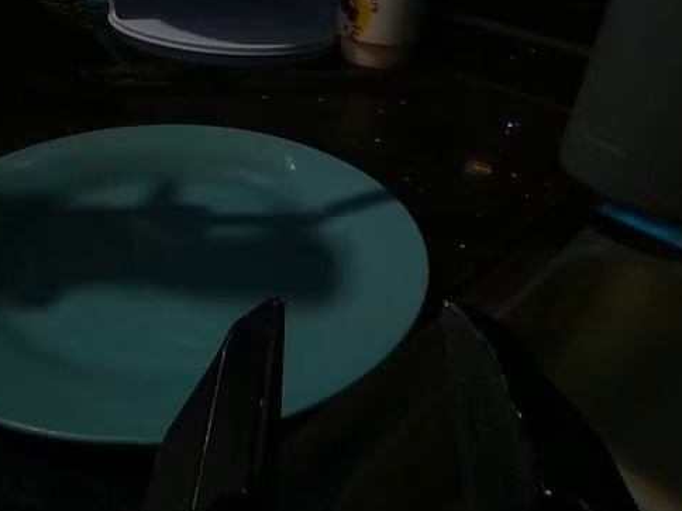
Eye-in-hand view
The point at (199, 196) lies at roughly 29.0cm from the camera.
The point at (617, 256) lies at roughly 37.2cm from the camera.
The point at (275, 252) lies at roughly 25.7cm from the camera.
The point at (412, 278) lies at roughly 23.3cm from the camera.
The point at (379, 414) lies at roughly 22.5cm from the camera.
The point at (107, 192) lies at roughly 28.1cm from the camera.
